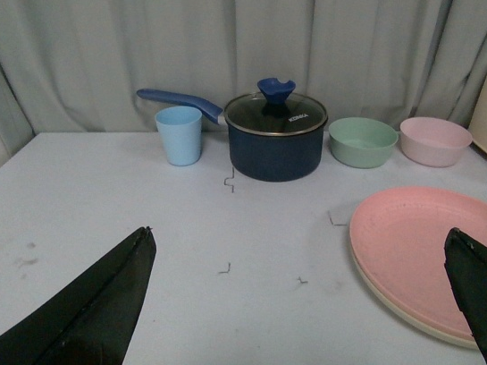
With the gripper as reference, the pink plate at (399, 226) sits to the right.
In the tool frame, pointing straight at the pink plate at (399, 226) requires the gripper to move down.
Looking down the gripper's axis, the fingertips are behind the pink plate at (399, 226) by 10.9 in.
